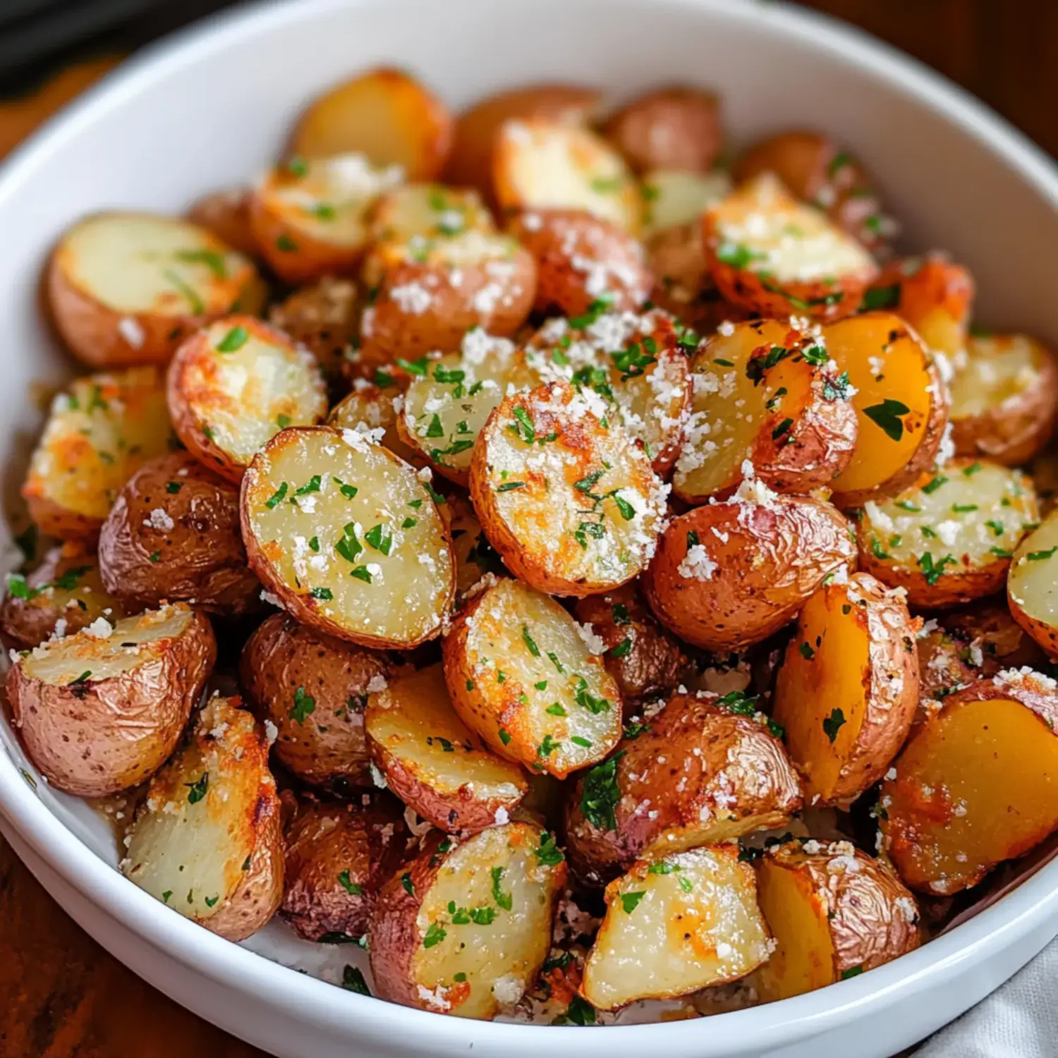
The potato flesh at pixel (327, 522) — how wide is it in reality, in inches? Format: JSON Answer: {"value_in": 1.2}
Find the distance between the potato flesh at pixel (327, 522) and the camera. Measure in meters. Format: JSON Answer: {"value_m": 0.358}
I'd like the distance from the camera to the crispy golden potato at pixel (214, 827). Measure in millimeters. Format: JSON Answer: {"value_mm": 351}
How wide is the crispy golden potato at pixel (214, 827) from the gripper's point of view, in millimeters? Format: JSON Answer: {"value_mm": 27}
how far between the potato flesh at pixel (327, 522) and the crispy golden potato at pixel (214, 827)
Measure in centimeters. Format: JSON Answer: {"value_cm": 6.0}
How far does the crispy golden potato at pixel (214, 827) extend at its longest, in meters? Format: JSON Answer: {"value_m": 0.043}
